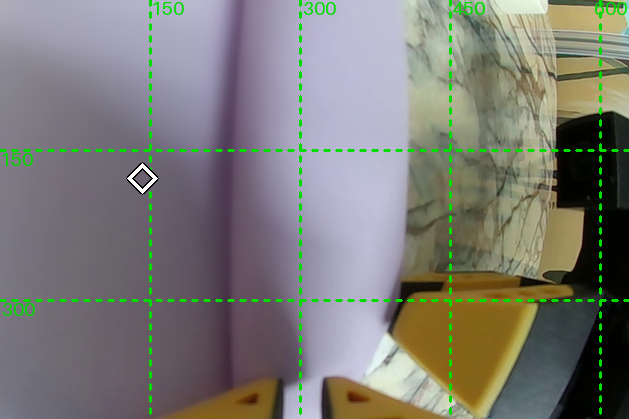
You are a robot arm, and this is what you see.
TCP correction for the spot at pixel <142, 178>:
Left: 26 mm, up: 55 mm
